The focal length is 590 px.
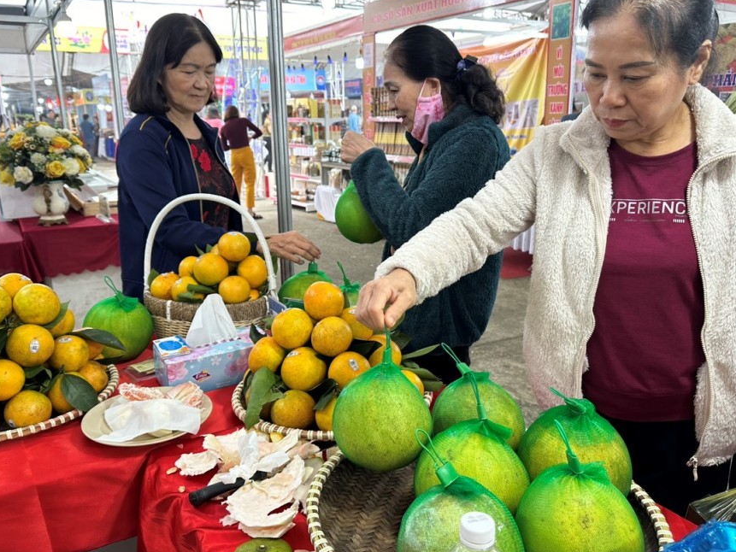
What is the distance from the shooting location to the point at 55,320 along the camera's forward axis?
138 centimetres

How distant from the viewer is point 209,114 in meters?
11.7

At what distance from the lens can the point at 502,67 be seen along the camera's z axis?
6682 mm

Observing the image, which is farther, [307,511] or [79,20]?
[79,20]

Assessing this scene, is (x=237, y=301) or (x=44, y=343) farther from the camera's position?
(x=237, y=301)

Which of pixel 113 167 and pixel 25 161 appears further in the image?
pixel 113 167

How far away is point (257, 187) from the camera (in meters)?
13.6

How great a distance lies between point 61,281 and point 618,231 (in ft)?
12.5

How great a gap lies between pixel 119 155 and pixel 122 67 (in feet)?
58.6

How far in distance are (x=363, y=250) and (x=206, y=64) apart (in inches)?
217

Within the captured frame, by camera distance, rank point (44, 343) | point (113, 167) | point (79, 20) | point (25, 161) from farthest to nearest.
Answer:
point (113, 167) > point (79, 20) > point (25, 161) > point (44, 343)

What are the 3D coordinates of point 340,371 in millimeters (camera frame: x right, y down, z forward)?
(-57, 199, 1211)

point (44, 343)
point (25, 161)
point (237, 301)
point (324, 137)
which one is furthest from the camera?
point (324, 137)

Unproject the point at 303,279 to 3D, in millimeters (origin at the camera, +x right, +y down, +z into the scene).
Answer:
(-195, 12, 1768)

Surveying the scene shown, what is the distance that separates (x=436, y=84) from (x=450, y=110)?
9 centimetres

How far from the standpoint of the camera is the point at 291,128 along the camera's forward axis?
504 inches

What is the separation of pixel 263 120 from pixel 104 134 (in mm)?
11015

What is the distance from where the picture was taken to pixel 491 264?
1.85 metres

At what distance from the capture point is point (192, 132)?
2.25 metres

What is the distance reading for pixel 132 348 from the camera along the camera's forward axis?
1677 mm

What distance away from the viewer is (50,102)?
20.4 m

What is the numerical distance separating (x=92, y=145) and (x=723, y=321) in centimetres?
2256

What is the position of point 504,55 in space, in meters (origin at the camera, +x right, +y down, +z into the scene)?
(1.53, -2.47, 6.67)
